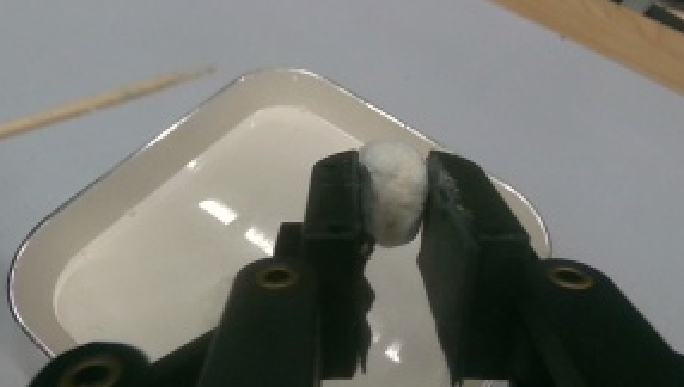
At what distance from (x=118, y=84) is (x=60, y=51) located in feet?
0.132

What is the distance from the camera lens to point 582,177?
0.238m

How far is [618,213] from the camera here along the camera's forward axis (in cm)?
22.7

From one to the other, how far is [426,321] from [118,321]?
0.353 ft

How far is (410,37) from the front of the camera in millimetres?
286

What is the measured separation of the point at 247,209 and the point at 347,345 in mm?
139

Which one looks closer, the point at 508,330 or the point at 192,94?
the point at 508,330

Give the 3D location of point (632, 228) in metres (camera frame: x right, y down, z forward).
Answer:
(0.125, 0.015, 0.224)

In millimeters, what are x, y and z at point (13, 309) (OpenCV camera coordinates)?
(-103, 36, 163)

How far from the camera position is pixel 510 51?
0.286 m

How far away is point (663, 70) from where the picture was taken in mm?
322

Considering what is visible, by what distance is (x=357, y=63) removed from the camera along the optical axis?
27.0 centimetres

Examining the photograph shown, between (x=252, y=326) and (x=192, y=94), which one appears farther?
(x=192, y=94)

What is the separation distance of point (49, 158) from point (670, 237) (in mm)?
267

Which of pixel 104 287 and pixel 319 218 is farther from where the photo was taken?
pixel 104 287

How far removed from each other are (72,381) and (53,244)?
145 mm

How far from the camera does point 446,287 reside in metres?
0.083

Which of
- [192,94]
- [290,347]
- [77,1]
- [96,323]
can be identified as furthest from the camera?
[77,1]

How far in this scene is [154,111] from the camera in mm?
239

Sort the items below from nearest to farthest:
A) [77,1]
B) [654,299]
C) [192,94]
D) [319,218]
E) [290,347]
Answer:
[290,347]
[319,218]
[654,299]
[192,94]
[77,1]

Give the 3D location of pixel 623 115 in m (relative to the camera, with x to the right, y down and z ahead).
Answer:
(0.144, -0.040, 0.264)

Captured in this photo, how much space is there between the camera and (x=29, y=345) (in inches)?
6.87

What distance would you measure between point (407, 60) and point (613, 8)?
18.7cm
